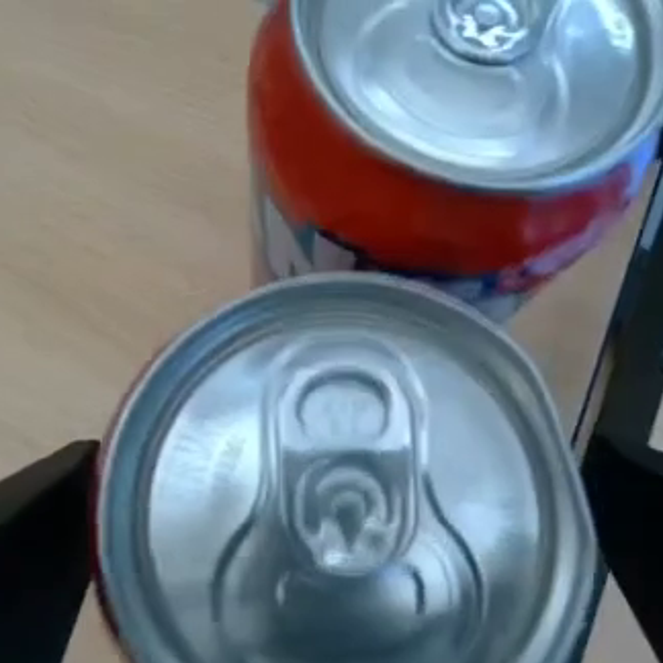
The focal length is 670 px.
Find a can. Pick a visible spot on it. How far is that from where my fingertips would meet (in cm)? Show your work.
Where the fingertips would meet: pixel (346, 483), depth ≈ 10.9 cm
Can: pixel (348, 541), depth ≈ 7.7 cm
Ahead = object depth − fingertip depth = 7.7 − 10.9 = -3.2 cm
Right of the fingertips ≈ -0.3 cm
Down from the fingertips ≈ 0.1 cm
Distance = √(ahead² + right² + down²) = √((-3.2)² + (-0.3)² + 0.1²) = 3.2 cm
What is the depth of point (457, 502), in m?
0.08
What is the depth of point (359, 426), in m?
0.08
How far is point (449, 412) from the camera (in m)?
0.09
